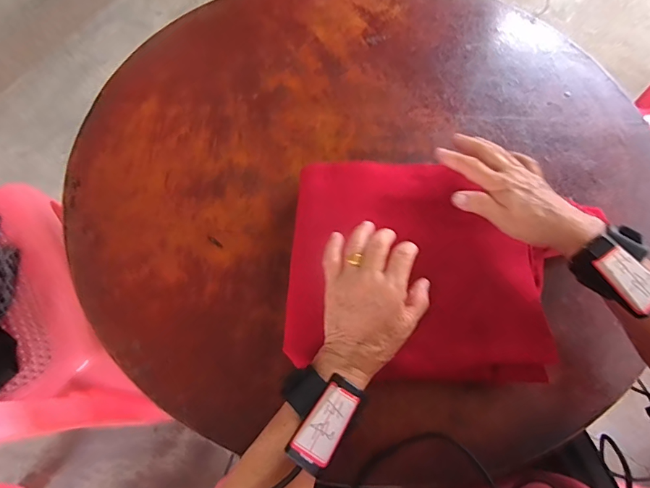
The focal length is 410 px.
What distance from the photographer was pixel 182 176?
0.543 m

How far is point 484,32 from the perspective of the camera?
671 mm

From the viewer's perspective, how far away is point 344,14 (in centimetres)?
68.8

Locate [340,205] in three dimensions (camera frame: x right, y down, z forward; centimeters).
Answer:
(1.8, -4.4, 47.1)

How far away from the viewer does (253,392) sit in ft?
1.404

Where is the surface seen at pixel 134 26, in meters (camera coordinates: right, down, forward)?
(-0.634, -0.726, 1.357)

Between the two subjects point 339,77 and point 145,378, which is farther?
point 339,77

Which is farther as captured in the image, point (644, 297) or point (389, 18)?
point (389, 18)

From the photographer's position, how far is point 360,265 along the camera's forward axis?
380 millimetres

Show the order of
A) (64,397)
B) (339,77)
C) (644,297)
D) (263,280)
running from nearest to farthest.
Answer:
(644,297) < (263,280) < (64,397) < (339,77)

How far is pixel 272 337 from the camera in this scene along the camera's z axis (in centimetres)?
45.8

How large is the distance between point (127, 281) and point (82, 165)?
0.189 m

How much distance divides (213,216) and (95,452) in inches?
26.83

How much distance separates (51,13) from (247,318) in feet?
5.000

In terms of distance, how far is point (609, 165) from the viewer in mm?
561

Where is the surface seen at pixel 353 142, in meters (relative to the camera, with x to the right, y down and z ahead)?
(0.040, -0.142, 0.569)

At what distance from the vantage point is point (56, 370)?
0.576m

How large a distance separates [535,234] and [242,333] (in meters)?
0.320

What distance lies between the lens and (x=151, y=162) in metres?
0.552

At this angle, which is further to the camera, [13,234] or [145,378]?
[13,234]

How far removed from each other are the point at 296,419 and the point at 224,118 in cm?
42.9

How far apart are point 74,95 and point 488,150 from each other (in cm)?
133.9

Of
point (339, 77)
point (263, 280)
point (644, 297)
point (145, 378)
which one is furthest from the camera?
point (339, 77)
